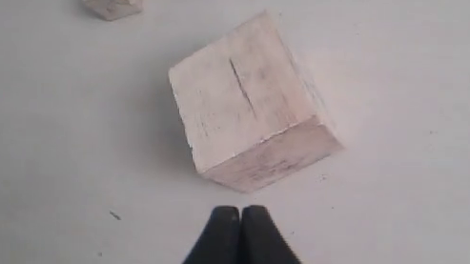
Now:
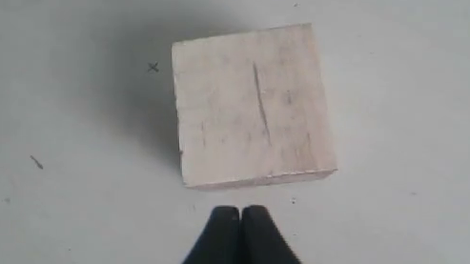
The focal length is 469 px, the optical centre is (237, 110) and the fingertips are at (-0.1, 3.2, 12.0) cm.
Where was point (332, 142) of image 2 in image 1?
[305, 95]
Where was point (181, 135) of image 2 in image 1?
[188, 136]
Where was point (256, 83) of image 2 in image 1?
[234, 73]
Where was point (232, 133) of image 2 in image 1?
[225, 119]
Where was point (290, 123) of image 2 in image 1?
[267, 93]
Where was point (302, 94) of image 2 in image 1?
[272, 67]
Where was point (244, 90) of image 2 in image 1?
[227, 82]
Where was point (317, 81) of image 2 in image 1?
[283, 53]
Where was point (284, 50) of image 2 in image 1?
[250, 39]
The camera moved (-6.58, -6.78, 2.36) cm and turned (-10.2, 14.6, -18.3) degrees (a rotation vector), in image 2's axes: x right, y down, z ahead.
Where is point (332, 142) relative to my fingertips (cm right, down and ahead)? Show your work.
In image 1: (305, 95)
Lens distortion: small
With the camera's turn undone = (305, 95) rotated by (10.2, -14.6, 18.3) degrees = (201, 15)
Disparity in x = 201 - 332 = -131 px
Pixels from centre = 201 - 237 = -36 px
Depth = (focal length × move right - pixels from centre × move ahead) / disparity = (469 × (-6.58) - (-36) × 2.36) / (-131) = (-3086.02 - (-84.96)) / (-131) = -3001.06 / (-131) = 22.9 cm
Right of the camera = (x - centre x) × depth / focal length = (332 - 237) × 22.9 / 469 = 4.6 cm
Down from the camera = (y - centre y) × depth / focal length = (142 - 110) × 22.9 / 469 = 1.6 cm
Offset = (right, down, depth) - fingertips = (4.6, 1.6, 22.9) - (-0.1, 3.2, 12.0) = (4.7, -1.6, 10.9) cm
Between the fingers? no
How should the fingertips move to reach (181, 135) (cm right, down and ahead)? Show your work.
In image 1: (188, 136)
Lens distortion: small
With the camera's turn undone = (188, 136) rotated by (10.2, -14.6, 18.3) degrees = (69, 14)
Disparity in y = 14 - 135 = -121 px
Pixels from centre = 14 - 110 = -96 px
Depth = (focal length × move down - pixels from centre × move ahead) / disparity = (469 × (-6.78) - (-96) × 2.36) / (-121) = (-3179.82 - (-226.56)) / (-121) = -2953.26 / (-121) = 24.4 cm
Right of the camera = (x - centre x) × depth / focal length = (181 - 237) × 24.4 / 469 = -2.9 cm
Down from the camera = (y - centre y) × depth / focal length = (135 - 110) × 24.4 / 469 = 1.3 cm
Offset = (right, down, depth) - fingertips = (-2.9, 1.3, 24.4) - (-0.1, 3.2, 12.0) = (-2.8, -1.9, 12.4) cm
Between the fingers? no
